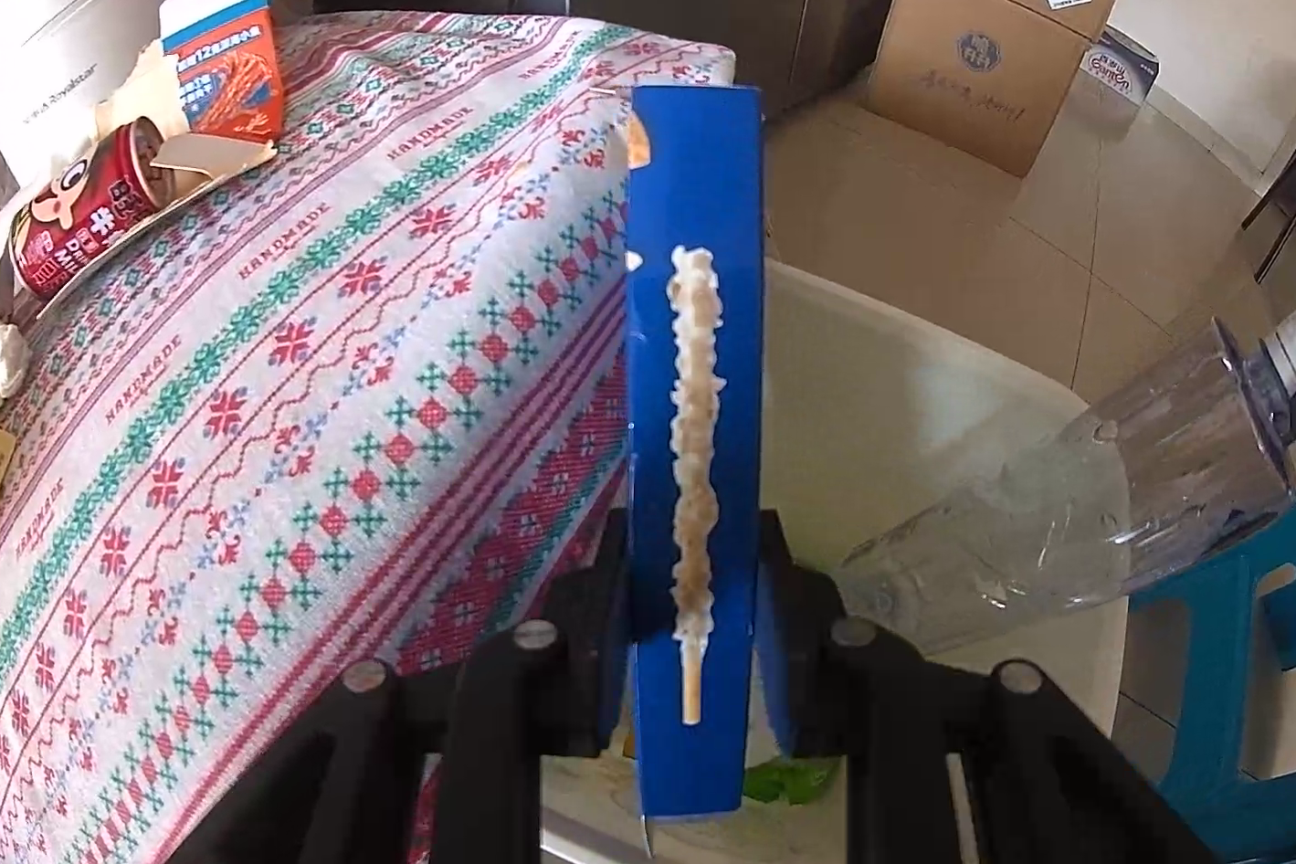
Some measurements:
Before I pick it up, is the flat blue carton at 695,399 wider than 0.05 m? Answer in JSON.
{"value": false}
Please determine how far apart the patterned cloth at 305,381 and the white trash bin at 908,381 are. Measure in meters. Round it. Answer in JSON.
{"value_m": 0.22}
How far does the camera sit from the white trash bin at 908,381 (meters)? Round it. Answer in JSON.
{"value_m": 0.23}
